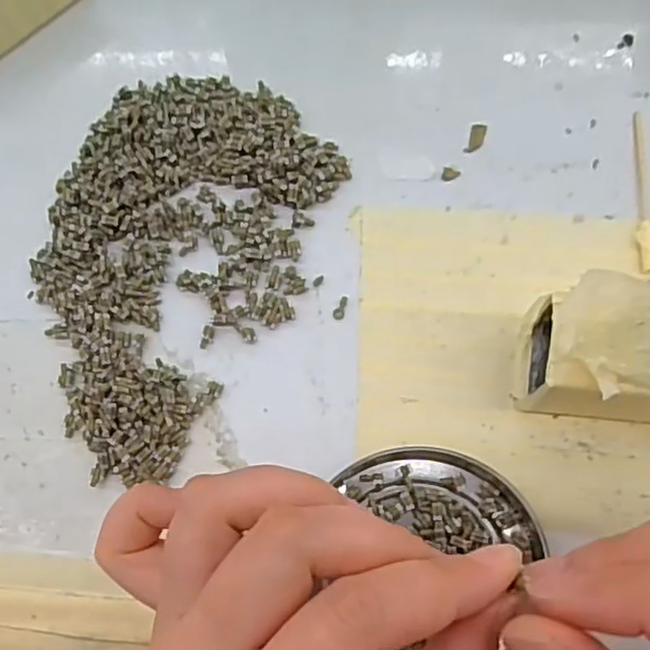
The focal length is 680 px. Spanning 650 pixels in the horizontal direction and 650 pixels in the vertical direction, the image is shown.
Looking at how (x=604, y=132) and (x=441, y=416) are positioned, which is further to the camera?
(x=604, y=132)

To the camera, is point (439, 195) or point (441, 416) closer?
point (441, 416)

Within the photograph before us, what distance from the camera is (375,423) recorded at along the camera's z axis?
0.771ft

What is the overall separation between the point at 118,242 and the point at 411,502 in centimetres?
14.2

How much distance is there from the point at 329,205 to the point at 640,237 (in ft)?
0.353

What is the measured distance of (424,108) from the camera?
27.6cm

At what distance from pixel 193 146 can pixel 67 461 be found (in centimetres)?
12.6

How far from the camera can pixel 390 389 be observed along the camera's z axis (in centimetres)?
24.0

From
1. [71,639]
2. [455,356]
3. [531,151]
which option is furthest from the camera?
[531,151]

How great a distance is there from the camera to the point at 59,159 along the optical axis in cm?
27.4

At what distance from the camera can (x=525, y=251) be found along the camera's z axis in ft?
0.838

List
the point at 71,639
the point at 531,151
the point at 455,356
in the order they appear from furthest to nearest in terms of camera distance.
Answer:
the point at 531,151
the point at 455,356
the point at 71,639

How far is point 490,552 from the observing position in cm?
15.4

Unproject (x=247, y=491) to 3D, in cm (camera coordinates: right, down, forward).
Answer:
(-1.8, 4.0, 15.2)

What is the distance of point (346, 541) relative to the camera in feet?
0.469

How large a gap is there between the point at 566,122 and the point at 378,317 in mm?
98

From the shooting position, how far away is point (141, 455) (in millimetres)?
229

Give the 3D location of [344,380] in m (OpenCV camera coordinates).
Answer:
(0.006, 0.022, 0.241)

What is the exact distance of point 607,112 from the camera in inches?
10.77

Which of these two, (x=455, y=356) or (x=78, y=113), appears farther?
(x=78, y=113)

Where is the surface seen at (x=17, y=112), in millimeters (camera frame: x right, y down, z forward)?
(-123, -80, 283)

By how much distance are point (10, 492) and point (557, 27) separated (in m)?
0.262

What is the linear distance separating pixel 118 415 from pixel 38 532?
2.05 inches
